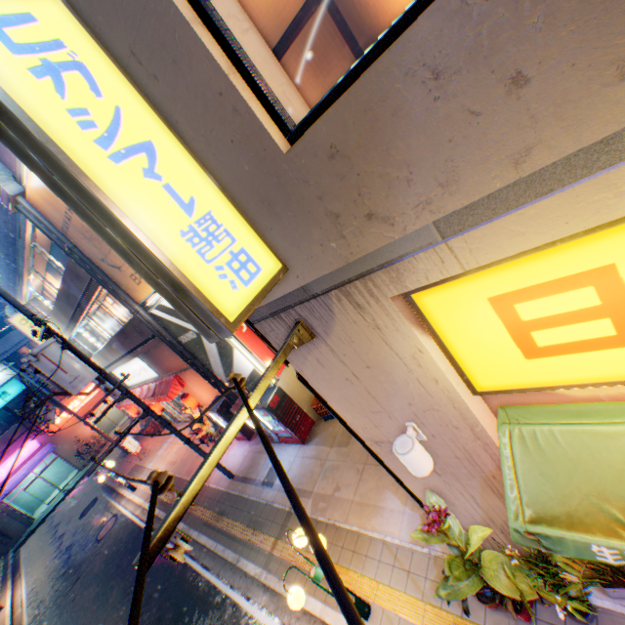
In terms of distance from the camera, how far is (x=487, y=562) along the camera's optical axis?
4188 millimetres

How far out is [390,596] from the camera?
19.0 ft

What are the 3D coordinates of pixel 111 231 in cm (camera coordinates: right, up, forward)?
(-138, 56, 215)

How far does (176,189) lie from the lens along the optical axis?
7.70 ft

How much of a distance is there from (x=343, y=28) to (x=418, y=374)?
284cm

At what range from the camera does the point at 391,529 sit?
6.70 meters

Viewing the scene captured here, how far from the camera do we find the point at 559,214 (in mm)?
1724

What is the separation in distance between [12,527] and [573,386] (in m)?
37.8

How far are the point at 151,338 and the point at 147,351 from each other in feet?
8.31

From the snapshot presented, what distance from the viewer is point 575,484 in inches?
105

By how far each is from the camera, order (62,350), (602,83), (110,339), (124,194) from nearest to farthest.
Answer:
(602,83), (124,194), (62,350), (110,339)

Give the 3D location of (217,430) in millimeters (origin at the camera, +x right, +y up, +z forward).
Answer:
(-4194, -5184, 13766)

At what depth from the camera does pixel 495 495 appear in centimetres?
397

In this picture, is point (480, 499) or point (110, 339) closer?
point (480, 499)

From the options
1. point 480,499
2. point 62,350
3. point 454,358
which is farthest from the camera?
point 62,350

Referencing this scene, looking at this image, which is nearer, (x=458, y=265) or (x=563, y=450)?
(x=458, y=265)

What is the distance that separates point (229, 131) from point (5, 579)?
103 feet

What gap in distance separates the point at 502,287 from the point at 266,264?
73.4 inches

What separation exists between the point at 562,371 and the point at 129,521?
19.4m

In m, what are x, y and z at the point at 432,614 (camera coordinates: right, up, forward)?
(1.99, -5.03, 5.20)

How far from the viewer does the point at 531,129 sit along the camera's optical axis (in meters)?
1.54

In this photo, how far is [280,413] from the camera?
1038cm

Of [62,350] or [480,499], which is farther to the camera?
[62,350]
